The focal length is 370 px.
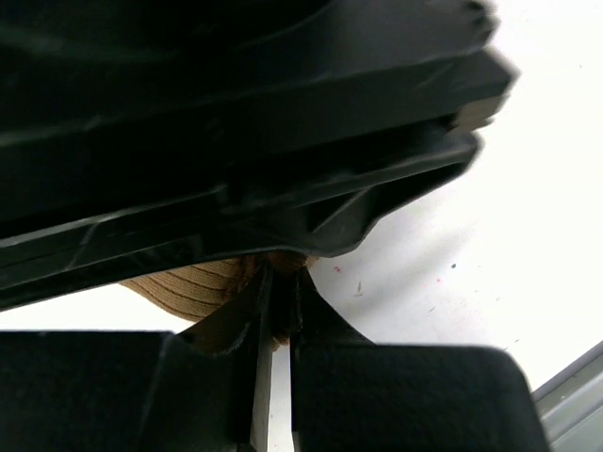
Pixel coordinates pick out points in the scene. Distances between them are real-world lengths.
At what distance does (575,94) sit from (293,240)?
0.164 metres

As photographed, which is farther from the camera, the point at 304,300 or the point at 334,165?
the point at 304,300

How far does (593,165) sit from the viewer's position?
0.181 m

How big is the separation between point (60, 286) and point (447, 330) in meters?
0.169

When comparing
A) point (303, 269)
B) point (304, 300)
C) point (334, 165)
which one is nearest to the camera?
point (334, 165)

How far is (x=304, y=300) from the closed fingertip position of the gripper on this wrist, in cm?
4.9

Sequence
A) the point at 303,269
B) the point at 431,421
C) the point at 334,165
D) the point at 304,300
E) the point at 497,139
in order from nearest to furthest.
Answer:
the point at 431,421
the point at 334,165
the point at 304,300
the point at 303,269
the point at 497,139

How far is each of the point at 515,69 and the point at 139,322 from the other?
0.659 feet

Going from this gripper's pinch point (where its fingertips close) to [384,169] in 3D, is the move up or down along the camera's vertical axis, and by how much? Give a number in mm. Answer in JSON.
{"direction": "up", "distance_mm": 29}

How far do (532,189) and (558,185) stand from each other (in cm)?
1.4

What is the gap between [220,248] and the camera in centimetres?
8.6

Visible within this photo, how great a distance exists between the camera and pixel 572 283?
19.0 centimetres

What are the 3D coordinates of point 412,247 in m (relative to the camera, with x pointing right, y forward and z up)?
(0.052, 0.171, -0.009)

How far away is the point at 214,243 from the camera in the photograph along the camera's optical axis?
0.084 metres

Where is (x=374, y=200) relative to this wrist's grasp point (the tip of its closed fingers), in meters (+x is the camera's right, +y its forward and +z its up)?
(0.028, -0.041, 0.026)

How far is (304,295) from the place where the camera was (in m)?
0.106

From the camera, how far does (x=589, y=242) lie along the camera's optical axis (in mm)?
188

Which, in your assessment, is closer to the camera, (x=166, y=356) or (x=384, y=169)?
(x=166, y=356)

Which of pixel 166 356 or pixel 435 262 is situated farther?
pixel 435 262

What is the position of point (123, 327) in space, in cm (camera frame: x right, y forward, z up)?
(-7.5, 15.5, -4.2)

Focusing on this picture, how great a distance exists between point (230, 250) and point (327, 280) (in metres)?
0.086

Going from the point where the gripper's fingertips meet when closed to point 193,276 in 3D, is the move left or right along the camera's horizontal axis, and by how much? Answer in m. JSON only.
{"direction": "left", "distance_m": 0.035}

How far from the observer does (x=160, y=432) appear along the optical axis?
0.032 meters

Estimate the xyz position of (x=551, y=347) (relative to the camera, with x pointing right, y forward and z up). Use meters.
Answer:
(0.134, 0.194, -0.063)

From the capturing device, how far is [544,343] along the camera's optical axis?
193mm

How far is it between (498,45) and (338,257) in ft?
0.389

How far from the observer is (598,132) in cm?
17.8
